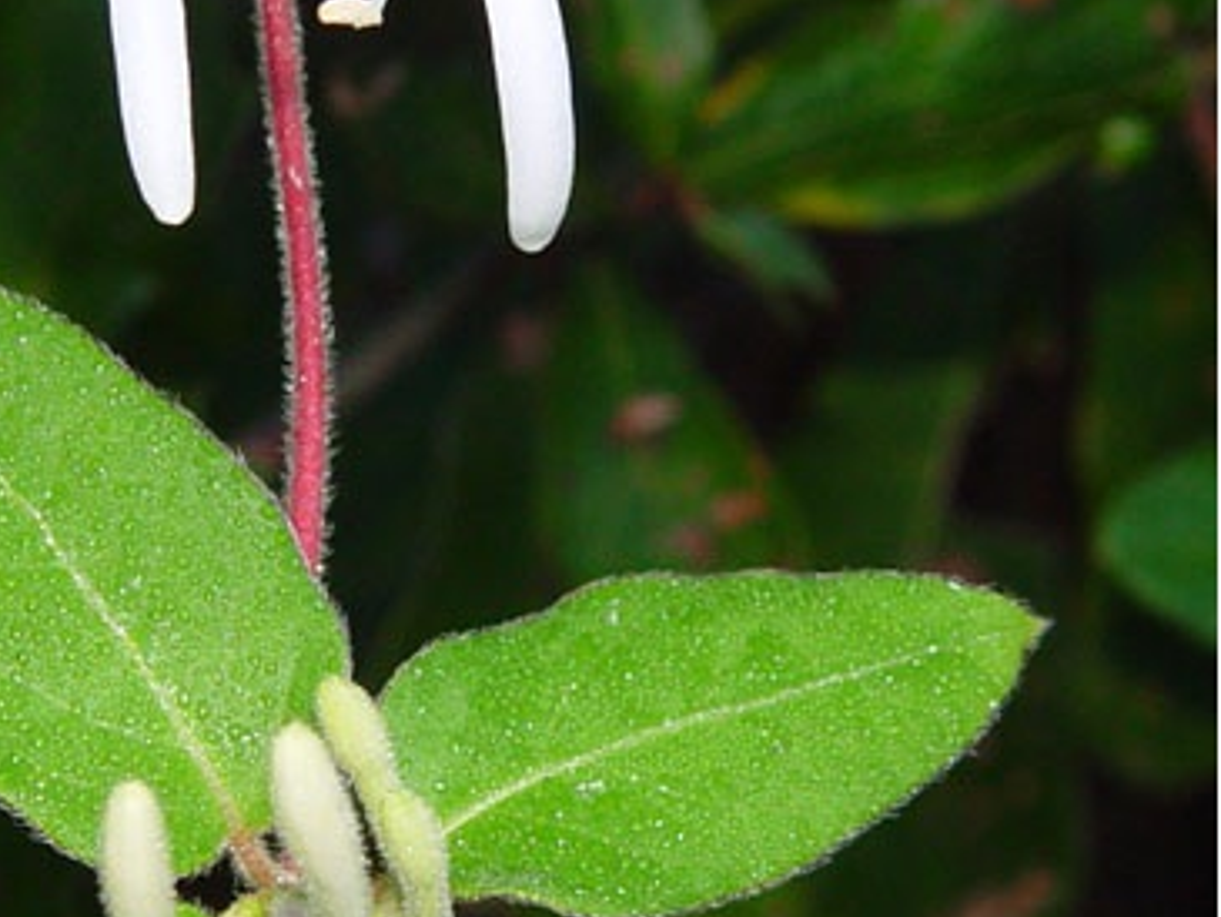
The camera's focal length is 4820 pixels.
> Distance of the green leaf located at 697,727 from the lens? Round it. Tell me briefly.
Depth: 23 cm.
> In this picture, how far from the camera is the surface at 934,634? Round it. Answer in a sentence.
The camera is 23 cm from the surface at 934,634.
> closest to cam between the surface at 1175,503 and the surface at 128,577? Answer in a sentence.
The surface at 128,577 is closest.
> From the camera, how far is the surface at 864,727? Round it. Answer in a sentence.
It's 22 cm away.
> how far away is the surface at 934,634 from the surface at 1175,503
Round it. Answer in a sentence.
That's roughly 9 cm.
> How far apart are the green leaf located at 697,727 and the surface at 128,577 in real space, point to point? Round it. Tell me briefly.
3 cm
